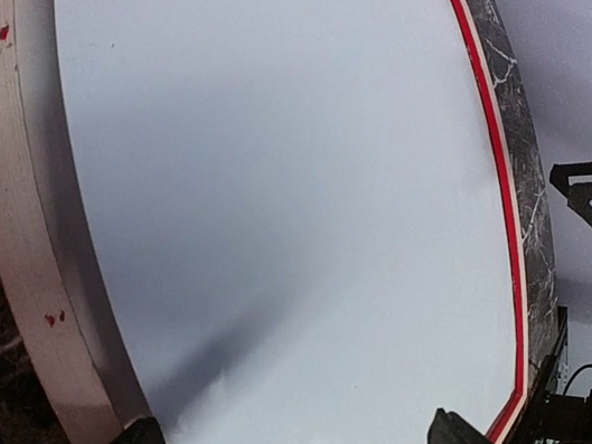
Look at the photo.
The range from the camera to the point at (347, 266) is 0.16 metres.
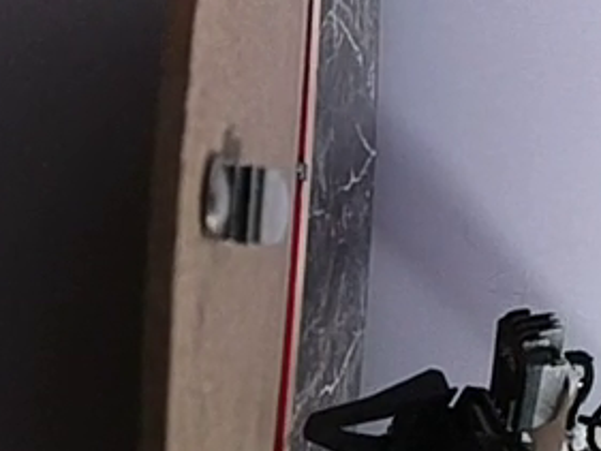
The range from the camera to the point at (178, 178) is 0.06 metres.
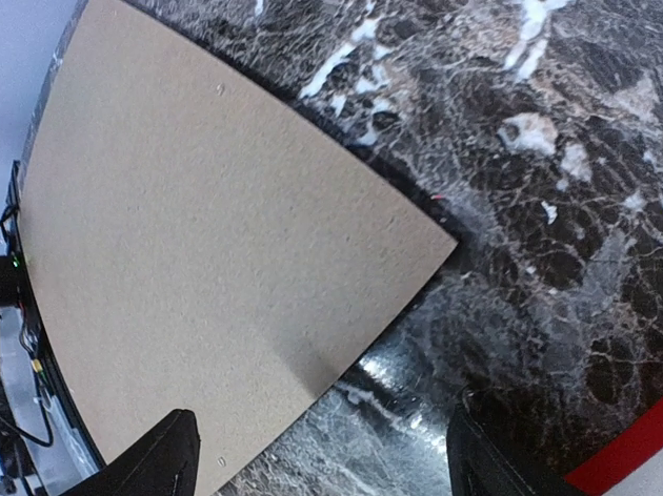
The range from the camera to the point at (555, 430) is 0.08 metres.
